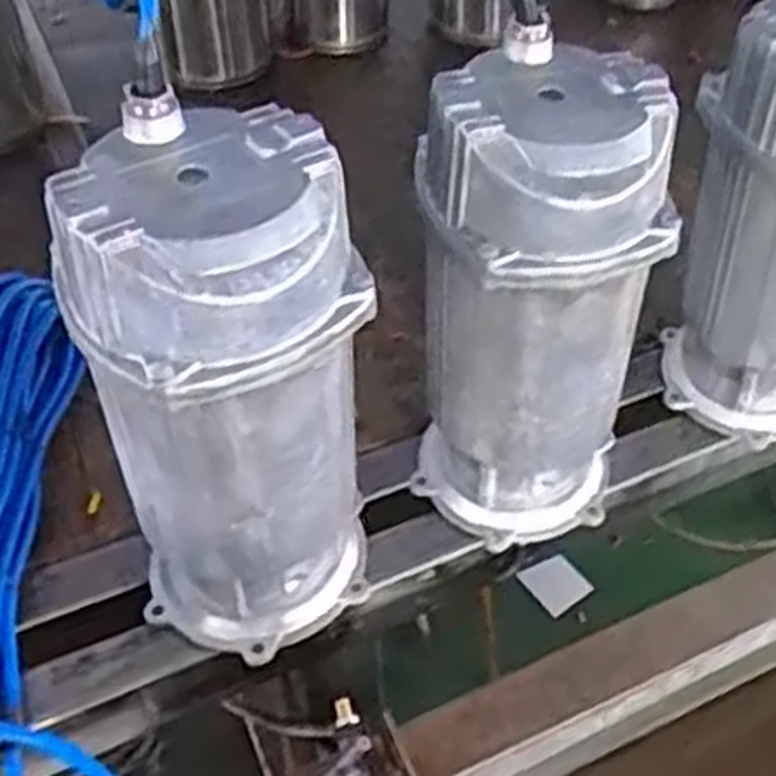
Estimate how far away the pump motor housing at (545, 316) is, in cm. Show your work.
Edges: (542, 22), (538, 541)
Physical size ≈ 30.4 cm
Size in pixels = √((542 − 538)² + (541 − 22)²) = 519 px
Focal length ≈ 1080 px
Distance = focal length × physical size / size in pixels = 1080 × 30.4 / 519 = 63.3 cm
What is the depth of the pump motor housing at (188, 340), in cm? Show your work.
Edges: (131, 85), (281, 648)
Physical size ≈ 29.9 cm
Size in pixels = √((281 − 131)² + (648 − 85)²) = 583 px
Distance = focal length × physical size / size in pixels = 1080 × 29.9 / 583 = 55.4 cm
